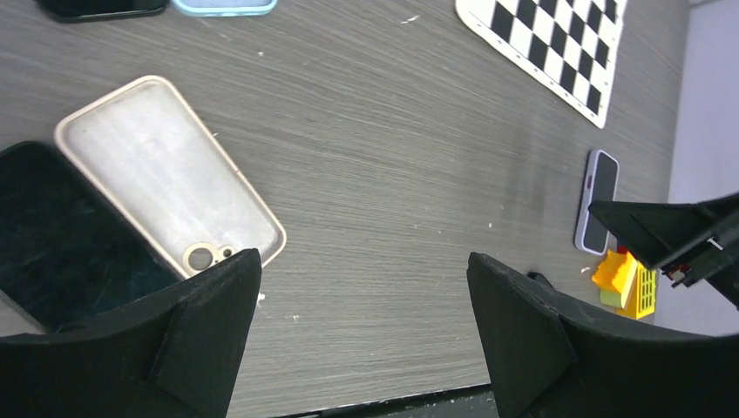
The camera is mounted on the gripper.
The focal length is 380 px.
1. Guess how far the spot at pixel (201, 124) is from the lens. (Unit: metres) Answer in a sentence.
Relative to the camera, the spot at pixel (201, 124) sits at a depth of 0.260 metres.
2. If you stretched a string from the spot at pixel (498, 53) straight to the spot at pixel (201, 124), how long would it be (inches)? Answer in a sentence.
A straight line from the spot at pixel (498, 53) to the spot at pixel (201, 124) would be 13.5 inches long.
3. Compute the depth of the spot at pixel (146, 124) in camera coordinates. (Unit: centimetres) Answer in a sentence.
The spot at pixel (146, 124) appears at a camera distance of 24.5 centimetres.
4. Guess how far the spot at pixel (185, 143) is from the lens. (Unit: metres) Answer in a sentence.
Looking through the camera, the spot at pixel (185, 143) is about 0.257 metres away.
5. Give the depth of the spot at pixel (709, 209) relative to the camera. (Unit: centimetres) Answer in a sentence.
The camera is separated from the spot at pixel (709, 209) by 29.7 centimetres.
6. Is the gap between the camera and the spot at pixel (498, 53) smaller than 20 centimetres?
No
